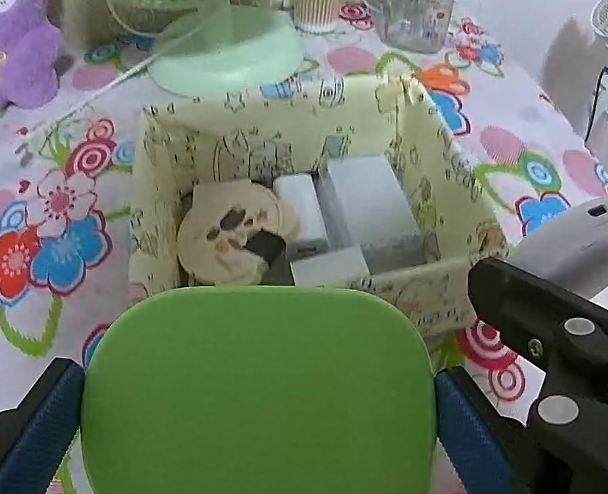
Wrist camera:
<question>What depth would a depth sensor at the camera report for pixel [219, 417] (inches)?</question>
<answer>3.9in</answer>
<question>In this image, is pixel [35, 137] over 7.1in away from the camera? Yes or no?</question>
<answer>yes</answer>
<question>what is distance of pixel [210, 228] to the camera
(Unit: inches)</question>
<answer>11.3in</answer>
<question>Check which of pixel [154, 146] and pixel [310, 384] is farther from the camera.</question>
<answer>pixel [154, 146]</answer>
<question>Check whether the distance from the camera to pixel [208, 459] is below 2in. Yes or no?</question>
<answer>no</answer>
